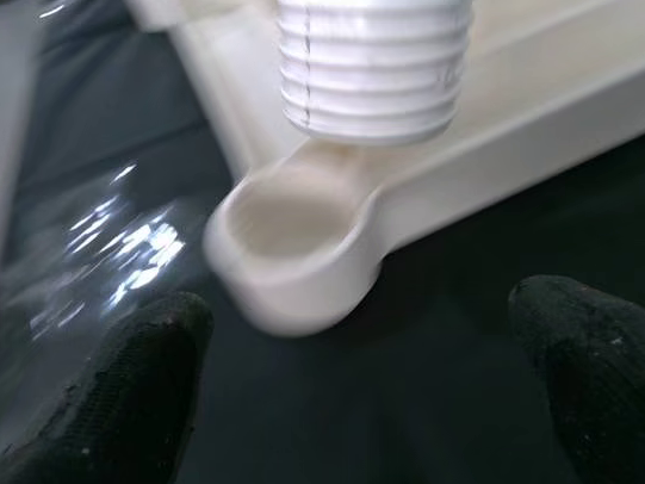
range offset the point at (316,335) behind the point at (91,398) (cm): 11.4
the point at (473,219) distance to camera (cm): 19.7
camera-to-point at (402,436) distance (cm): 14.9
